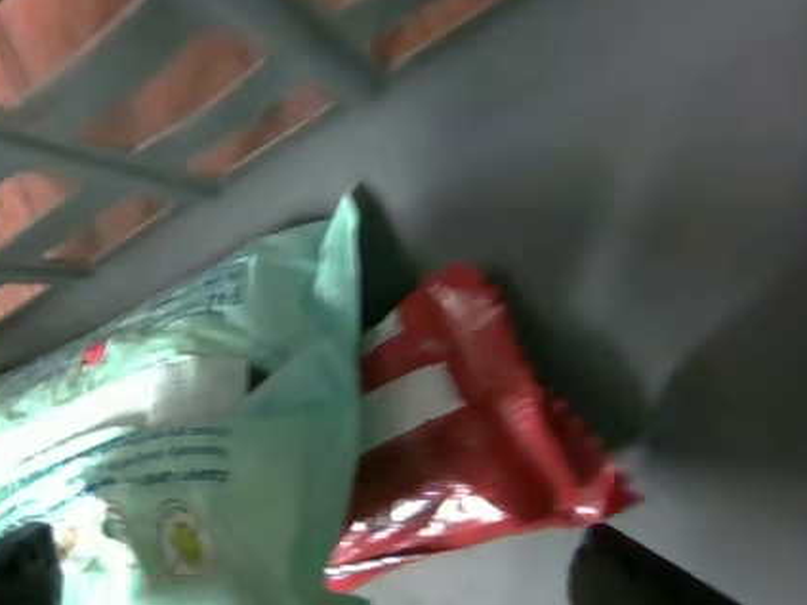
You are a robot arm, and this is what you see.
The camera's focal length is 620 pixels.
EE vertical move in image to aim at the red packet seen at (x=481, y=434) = Up
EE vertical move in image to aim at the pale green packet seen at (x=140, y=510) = Up
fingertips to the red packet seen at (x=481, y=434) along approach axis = 0.011 meters
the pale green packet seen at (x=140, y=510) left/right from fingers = 0.024 meters to the left
